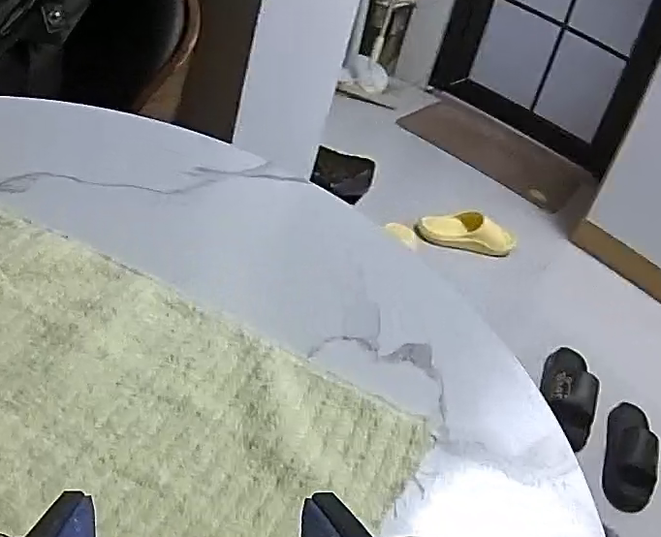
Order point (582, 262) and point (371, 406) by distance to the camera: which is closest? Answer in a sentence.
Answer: The closer one is point (371, 406).
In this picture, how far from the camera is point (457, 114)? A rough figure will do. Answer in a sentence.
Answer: The depth is 225 centimetres.
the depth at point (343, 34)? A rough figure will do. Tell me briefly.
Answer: About 97 centimetres.
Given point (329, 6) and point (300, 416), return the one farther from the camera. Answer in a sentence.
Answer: Point (329, 6) sits farther back.
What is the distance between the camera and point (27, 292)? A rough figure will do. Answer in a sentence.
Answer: The camera is 27 centimetres from point (27, 292).
